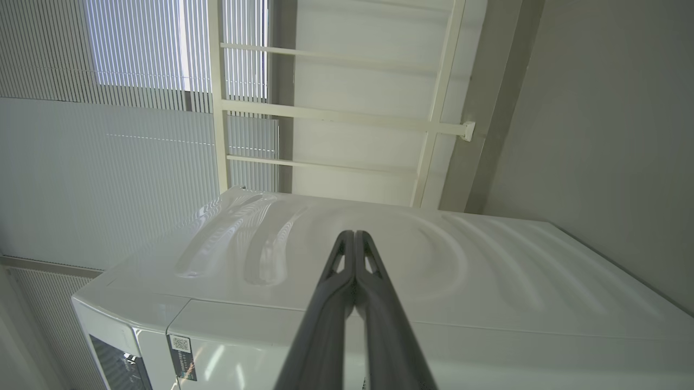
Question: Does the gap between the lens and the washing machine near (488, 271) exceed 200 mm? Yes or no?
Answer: Yes.

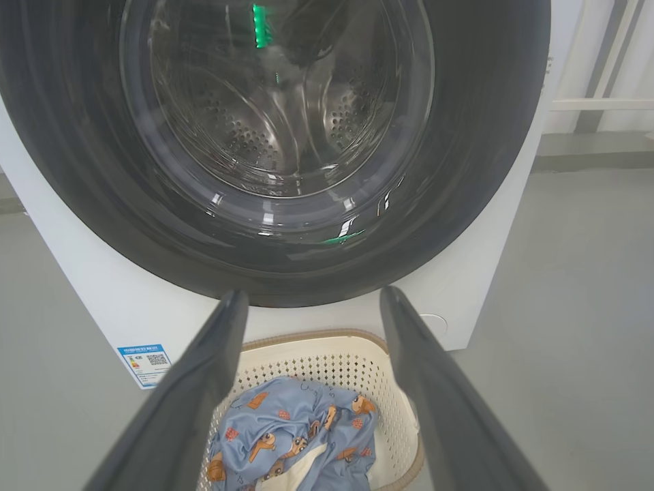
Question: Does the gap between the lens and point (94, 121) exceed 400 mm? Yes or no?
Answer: No.

